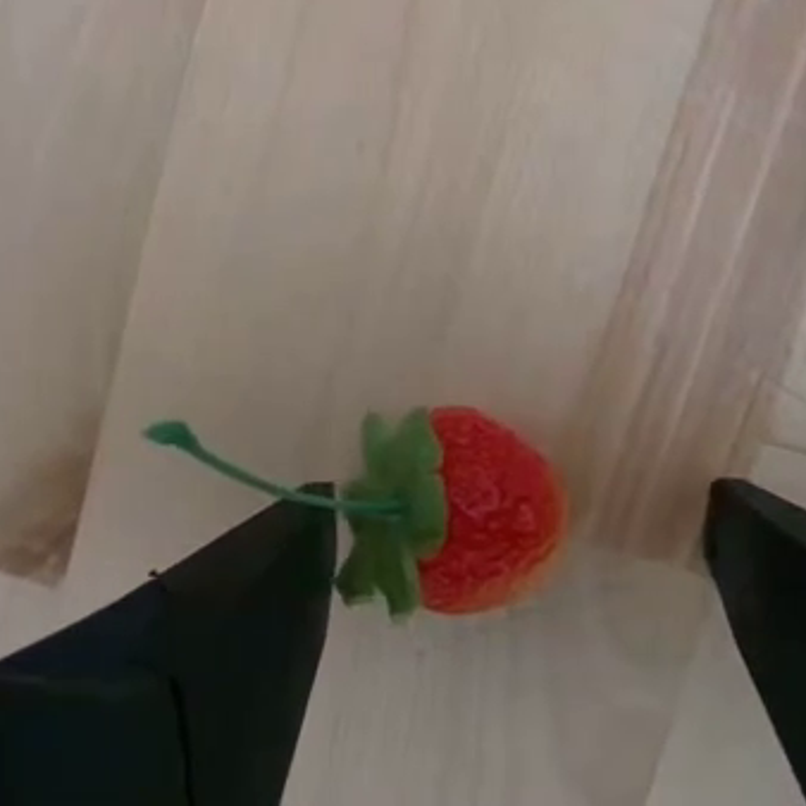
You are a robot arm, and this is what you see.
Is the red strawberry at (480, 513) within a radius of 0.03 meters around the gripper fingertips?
Yes
